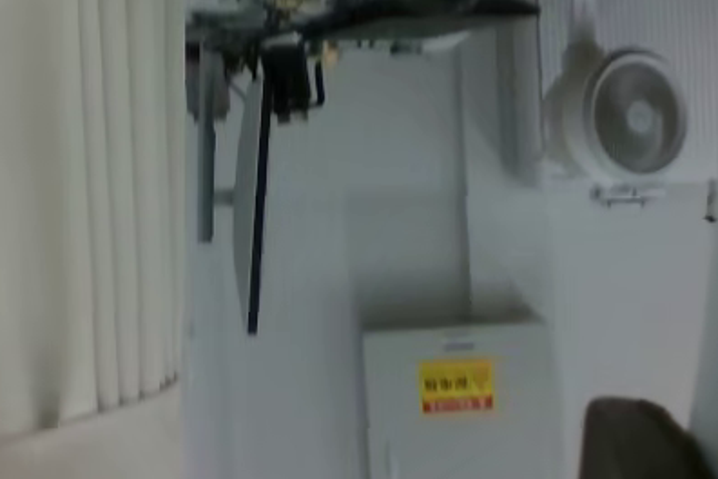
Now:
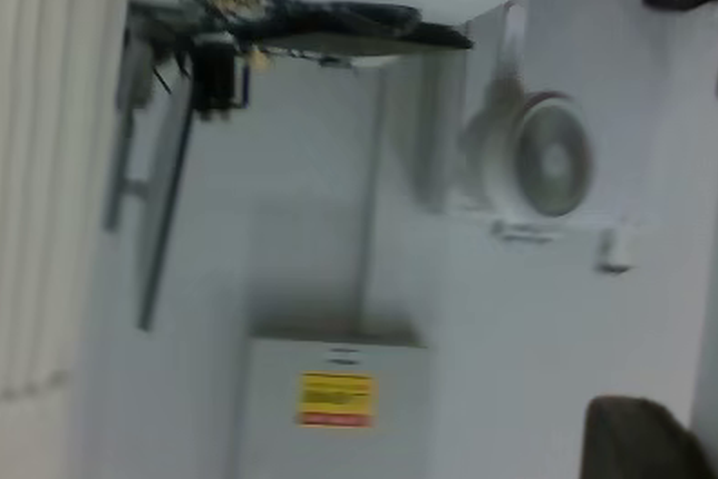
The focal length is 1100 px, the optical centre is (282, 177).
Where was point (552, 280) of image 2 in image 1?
[660, 237]
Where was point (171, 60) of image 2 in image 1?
[243, 67]
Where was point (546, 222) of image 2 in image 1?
[642, 180]
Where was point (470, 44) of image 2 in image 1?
[537, 9]
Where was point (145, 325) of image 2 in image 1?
[254, 330]
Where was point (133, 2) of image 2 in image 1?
[196, 13]
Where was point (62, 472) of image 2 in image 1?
[187, 473]
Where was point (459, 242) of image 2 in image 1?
[559, 211]
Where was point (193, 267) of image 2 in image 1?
[294, 272]
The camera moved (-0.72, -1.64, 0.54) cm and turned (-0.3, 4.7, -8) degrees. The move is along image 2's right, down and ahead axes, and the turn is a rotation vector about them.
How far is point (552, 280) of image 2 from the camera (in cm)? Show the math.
Same point in image 1: (660, 237)
Lens distortion: small
Corrected for the turn = (660, 237) rotated by (0.3, -4.7, 8) degrees = (551, 274)
Shift in y = 274 - 280 = -6 px, too small to triangulate
Estimated depth ≈ 361.8 cm
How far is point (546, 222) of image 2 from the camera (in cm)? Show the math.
Same point in image 1: (642, 180)
Lens distortion: small
Corrected for the turn = (642, 180) rotated by (0.3, -4.7, 8) degrees = (541, 217)
Shift in x = 541 - 546 = -5 px, too small to triangulate
Estimated depth ≈ 284.0 cm
